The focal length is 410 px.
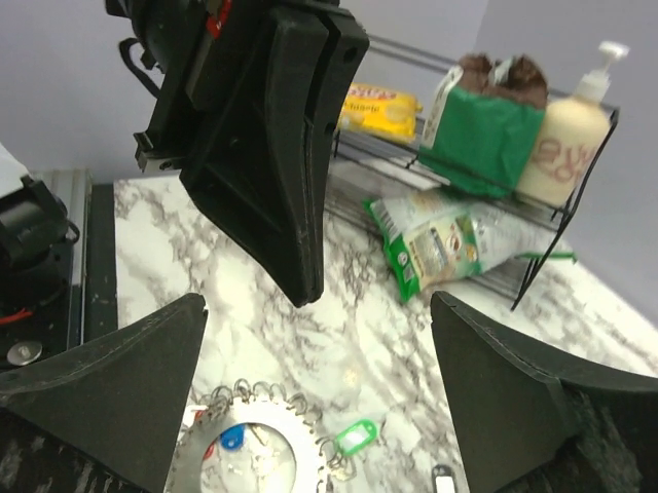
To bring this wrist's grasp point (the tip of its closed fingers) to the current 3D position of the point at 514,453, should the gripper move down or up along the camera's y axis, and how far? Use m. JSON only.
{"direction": "down", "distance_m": 0.022}

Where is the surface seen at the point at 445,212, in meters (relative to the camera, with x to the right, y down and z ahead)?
(0.156, -0.050, 0.552)

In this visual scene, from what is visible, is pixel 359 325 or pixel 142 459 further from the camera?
pixel 359 325

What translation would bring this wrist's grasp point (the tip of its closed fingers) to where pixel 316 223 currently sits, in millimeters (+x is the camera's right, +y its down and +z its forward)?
(-1, -31, 38)

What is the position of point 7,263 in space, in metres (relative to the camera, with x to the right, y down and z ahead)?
(-0.323, 0.015, 0.397)

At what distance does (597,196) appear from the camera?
2.103ft

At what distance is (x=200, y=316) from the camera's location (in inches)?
5.76

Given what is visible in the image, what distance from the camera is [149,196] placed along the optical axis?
2.159ft

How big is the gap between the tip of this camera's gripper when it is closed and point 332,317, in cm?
37.3

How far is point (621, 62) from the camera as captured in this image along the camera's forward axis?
578 millimetres

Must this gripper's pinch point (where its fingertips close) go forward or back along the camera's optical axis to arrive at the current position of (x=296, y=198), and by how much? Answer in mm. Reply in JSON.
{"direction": "forward", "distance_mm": 25}

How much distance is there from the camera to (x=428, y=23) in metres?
0.752

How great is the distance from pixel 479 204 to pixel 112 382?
1.743ft

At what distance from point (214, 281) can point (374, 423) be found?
0.270 metres

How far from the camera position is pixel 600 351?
53.5 centimetres

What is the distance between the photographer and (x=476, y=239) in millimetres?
546

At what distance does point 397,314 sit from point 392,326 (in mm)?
22

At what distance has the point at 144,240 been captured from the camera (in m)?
0.576

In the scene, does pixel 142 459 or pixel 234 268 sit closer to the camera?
pixel 142 459

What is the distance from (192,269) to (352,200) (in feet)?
1.015

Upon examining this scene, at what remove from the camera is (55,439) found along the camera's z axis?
0.227 ft

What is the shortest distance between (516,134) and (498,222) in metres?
0.120

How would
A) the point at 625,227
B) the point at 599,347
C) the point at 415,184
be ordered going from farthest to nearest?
the point at 415,184, the point at 625,227, the point at 599,347

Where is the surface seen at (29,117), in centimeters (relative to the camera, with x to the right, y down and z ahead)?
(-45.6, -19.8, 60.1)

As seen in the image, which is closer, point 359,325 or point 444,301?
point 444,301

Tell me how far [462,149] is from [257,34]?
410 millimetres

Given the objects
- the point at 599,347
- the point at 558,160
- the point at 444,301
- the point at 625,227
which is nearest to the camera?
the point at 444,301
